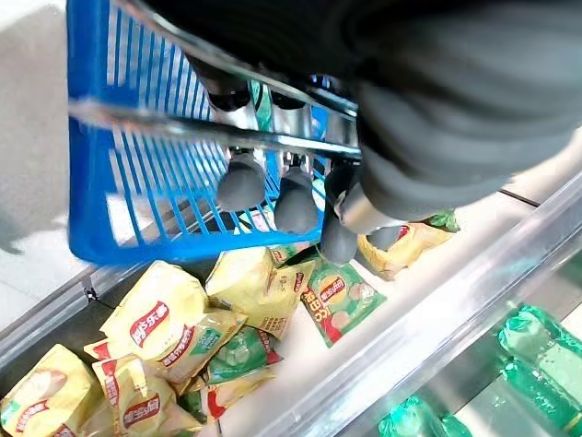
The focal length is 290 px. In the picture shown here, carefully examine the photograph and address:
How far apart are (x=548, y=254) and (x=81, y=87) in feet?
1.474

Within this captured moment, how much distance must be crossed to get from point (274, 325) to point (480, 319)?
413mm

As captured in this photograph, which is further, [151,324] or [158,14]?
[151,324]

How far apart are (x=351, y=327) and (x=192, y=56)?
0.549 metres

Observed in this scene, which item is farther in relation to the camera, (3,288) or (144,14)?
(3,288)

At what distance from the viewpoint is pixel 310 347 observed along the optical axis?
0.559 metres

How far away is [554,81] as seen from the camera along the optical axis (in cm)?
4.2

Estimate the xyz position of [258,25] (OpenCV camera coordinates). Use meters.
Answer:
(-0.007, -0.042, 0.066)

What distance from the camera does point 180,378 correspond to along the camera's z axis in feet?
1.687

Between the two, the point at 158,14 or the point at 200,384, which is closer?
the point at 158,14

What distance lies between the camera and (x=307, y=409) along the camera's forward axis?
0.811 ft

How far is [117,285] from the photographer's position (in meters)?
0.544

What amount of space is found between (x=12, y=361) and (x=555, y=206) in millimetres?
859

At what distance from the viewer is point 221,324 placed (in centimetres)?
51.1

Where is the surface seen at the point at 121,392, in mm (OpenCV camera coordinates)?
(-305, 312, 507)

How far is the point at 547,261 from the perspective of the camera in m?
0.241

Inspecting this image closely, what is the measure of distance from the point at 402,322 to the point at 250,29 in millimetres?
244

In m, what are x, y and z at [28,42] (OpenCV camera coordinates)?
(-0.442, -0.295, 0.504)

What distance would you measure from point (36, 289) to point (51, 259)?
8.6 cm

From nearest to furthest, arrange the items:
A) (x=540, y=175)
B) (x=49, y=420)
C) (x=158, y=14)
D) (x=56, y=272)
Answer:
(x=158, y=14) < (x=49, y=420) < (x=540, y=175) < (x=56, y=272)

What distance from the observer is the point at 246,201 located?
0.407ft

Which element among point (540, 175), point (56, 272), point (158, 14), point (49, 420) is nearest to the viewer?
point (158, 14)

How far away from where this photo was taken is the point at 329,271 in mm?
626
